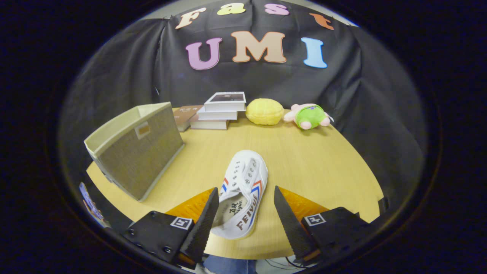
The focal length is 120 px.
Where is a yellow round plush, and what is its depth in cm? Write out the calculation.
Pixel: (264, 111)
Endpoints: (245, 111), (283, 111)
Span in pixels = 283 - 245 = 38 px
Physical span ≈ 16.5 cm
Distance from the camera = focal length · physical span / span in pixels = 120 · 16.5 / 38 = 52.1 cm
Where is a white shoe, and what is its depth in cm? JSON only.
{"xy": [242, 189], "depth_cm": 20.2}
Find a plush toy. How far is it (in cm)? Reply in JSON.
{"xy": [308, 115], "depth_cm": 45.4}
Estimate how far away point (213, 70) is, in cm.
81.4
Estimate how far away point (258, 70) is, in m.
0.76
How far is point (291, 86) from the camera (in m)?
0.79
